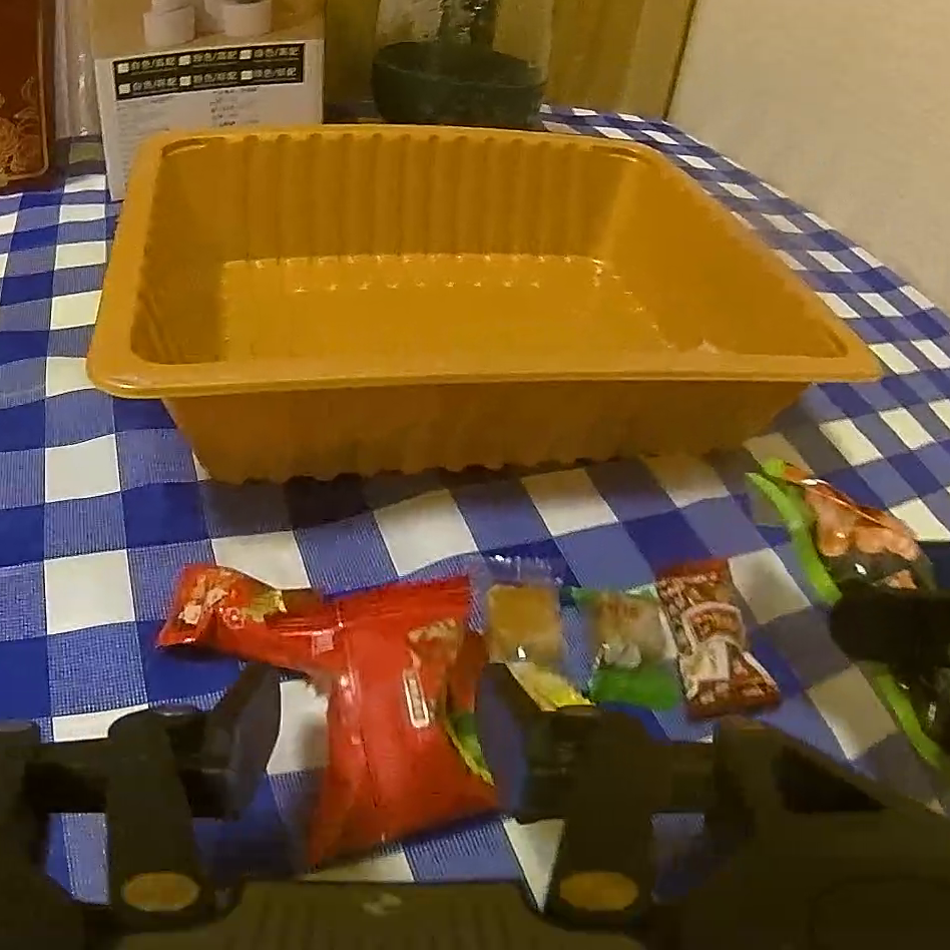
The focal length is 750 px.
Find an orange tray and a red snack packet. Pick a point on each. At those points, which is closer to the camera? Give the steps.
Orange tray: pixel (358, 298), depth ≈ 34.7 cm
Red snack packet: pixel (397, 778), depth ≈ 16.2 cm
Comparison: 16.2 < 34.7
Answer: red snack packet
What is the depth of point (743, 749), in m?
0.085
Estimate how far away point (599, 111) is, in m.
0.632
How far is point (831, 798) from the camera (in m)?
0.072
